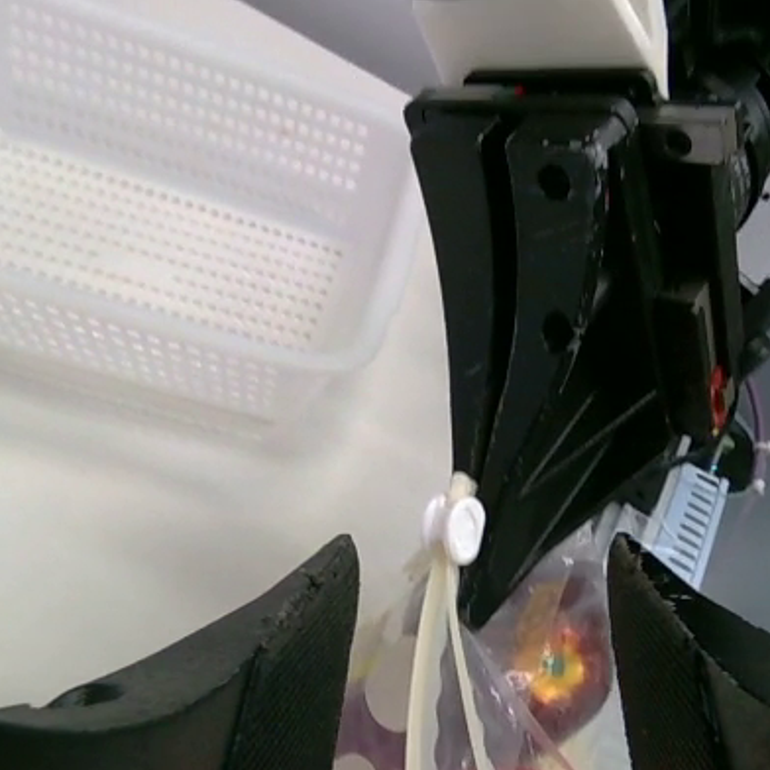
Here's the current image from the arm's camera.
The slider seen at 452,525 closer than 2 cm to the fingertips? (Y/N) N
